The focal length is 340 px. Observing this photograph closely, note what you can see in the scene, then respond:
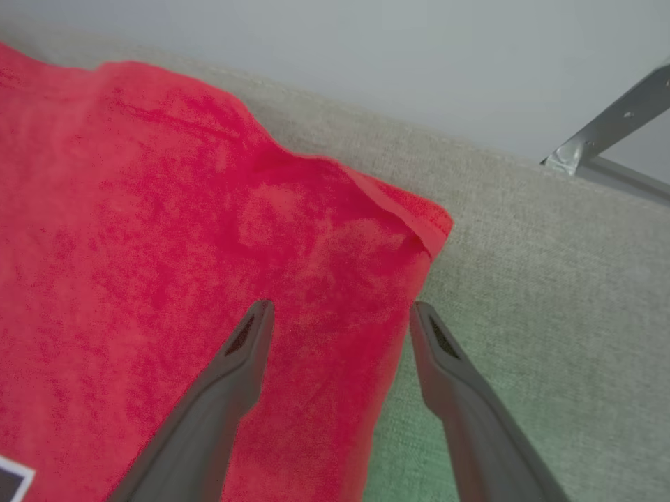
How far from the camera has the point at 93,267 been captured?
0.136 meters

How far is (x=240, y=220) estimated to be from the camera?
140 millimetres

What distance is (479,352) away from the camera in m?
0.132

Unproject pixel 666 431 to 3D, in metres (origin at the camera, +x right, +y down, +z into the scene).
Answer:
(0.130, 0.071, 0.127)

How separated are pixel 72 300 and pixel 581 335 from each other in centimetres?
20.3

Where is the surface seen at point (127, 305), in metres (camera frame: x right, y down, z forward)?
(-0.081, 0.021, 0.133)

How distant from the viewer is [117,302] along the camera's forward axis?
0.437ft

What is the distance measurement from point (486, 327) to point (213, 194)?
123 mm

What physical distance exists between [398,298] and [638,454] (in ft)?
0.359

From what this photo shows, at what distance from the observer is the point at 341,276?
13.4cm

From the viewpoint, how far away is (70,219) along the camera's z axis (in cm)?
14.1

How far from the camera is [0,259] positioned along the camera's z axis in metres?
0.136

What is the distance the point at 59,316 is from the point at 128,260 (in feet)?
0.109

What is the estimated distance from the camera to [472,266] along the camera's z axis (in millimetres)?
142
